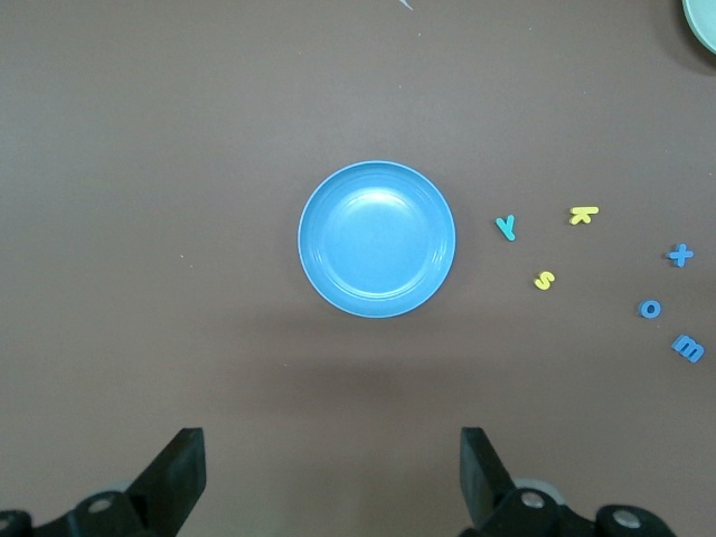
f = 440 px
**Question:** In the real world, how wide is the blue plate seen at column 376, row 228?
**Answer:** 19.6 centimetres

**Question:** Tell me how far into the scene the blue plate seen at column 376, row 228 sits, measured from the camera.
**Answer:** 56.1 centimetres

